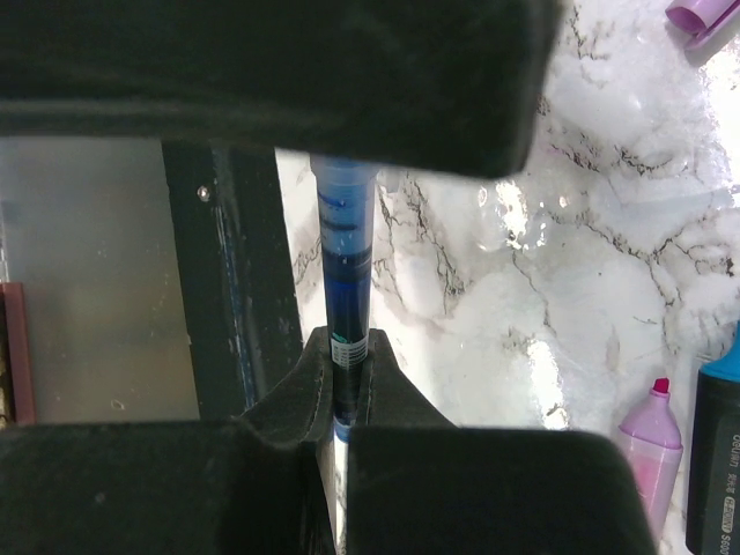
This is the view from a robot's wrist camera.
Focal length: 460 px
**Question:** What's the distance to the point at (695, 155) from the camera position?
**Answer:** 17.6 cm

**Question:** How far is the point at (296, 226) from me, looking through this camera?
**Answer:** 29.7 cm

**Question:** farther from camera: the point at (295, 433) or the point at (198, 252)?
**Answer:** The point at (198, 252)

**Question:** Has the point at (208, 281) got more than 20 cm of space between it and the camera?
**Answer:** Yes

